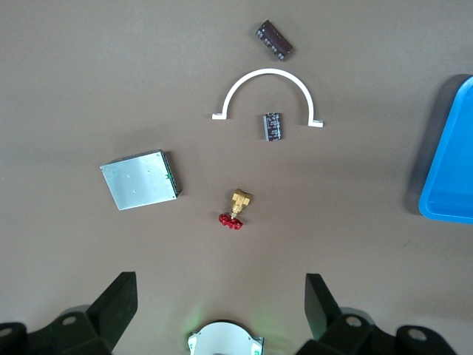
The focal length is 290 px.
* **vertical aim offset for the white curved bracket at 261,72, gripper frame (m):** up by 0.218
* **L/R offset to the white curved bracket at 261,72 (m):** right by 0.049
